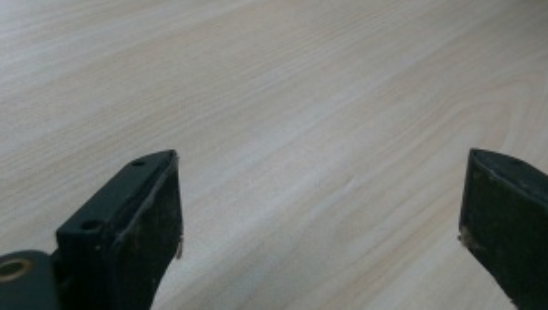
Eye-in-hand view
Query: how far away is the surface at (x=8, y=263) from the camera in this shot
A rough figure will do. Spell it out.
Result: sixty-seven millimetres
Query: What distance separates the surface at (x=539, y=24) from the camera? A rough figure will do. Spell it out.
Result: two hundred fifty-four millimetres
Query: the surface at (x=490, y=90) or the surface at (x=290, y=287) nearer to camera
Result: the surface at (x=290, y=287)
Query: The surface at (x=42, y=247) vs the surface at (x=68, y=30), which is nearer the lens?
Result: the surface at (x=42, y=247)
